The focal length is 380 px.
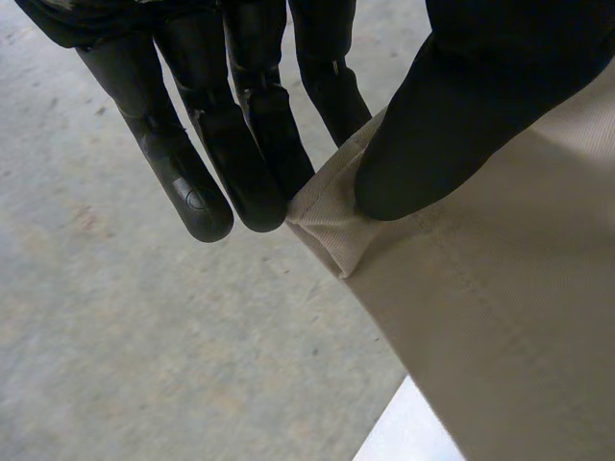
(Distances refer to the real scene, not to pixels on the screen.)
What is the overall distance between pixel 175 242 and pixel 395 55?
0.378 meters

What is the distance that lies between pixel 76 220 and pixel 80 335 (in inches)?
5.27

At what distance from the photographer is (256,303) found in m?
0.438

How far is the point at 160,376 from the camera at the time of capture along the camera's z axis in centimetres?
41.8

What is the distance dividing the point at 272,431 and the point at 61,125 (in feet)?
1.458

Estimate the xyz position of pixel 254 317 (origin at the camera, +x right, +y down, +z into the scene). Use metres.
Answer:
(-0.063, 0.097, 0.435)

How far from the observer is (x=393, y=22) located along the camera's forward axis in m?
0.515

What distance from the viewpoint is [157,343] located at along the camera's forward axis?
0.424m

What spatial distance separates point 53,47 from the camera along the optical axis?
0.481 metres

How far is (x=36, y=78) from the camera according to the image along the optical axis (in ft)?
1.547

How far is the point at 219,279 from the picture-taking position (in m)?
0.441

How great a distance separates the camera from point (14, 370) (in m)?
0.412

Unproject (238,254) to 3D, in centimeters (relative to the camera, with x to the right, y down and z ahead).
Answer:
(-8.2, 2.4, 44.7)

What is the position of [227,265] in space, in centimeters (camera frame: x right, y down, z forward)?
(-9.5, 3.8, 44.4)

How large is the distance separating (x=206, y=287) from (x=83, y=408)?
7.23 inches

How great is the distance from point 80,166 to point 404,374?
458mm

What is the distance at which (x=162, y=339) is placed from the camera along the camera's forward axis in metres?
0.426

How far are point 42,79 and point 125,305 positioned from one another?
308mm
